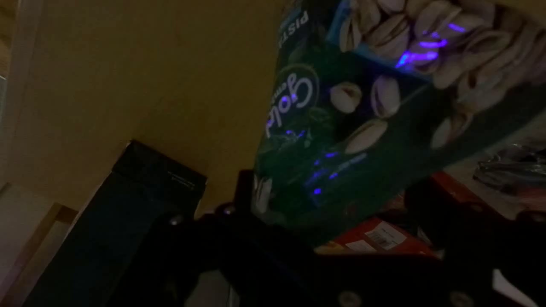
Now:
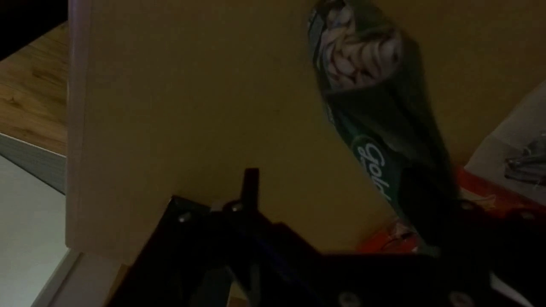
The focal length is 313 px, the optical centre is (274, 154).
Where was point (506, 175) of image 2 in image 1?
[474, 176]
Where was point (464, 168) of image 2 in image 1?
hidden
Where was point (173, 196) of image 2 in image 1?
[132, 140]
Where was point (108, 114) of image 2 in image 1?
[68, 32]
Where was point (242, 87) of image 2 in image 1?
[237, 34]
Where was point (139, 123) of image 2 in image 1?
[106, 51]
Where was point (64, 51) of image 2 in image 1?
out of view
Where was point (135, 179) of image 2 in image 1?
[90, 115]
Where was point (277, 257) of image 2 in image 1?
on the gripper
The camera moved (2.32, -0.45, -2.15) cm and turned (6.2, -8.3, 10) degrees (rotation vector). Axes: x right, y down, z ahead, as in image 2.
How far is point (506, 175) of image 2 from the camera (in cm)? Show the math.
Match in image 1: (474, 176)
Lens distortion: small
Corrected for the turn = (474, 176) rotated by (-6.2, 8.3, -10) degrees = (551, 171)
Disparity in x = 551 - 506 = 45 px
Pixels from centre = 551 - 274 = 277 px
Depth = (focal length · move right - pixels from centre · move ahead) / disparity = (313 · 2.32 - 277 · (-2.15)) / 45 = (726.16 - (-595.55)) / 45 = 1321.71 / 45 = 29.4 cm
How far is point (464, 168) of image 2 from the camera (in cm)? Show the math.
Match in image 1: hidden, so can't triangulate
Depth by eye ≈ 32.0 cm
